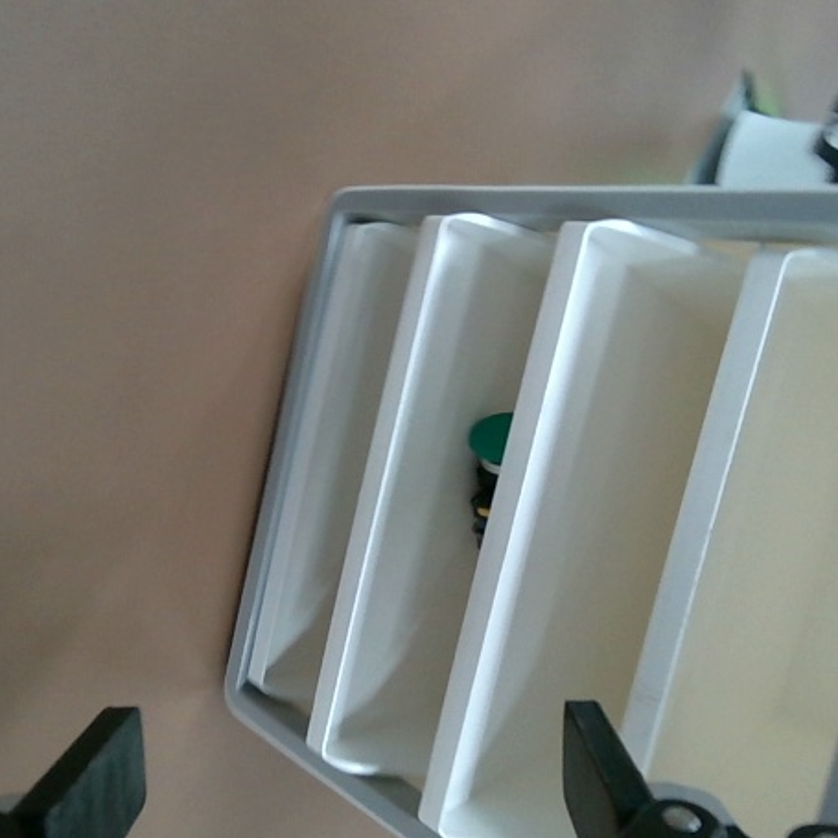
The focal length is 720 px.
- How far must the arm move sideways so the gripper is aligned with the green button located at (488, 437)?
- right: 5.4 cm
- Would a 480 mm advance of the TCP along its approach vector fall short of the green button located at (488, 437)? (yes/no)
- no
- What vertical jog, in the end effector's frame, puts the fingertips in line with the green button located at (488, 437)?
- up: 5.1 cm
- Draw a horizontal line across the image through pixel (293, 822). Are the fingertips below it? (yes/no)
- no
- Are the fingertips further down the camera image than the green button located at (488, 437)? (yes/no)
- yes
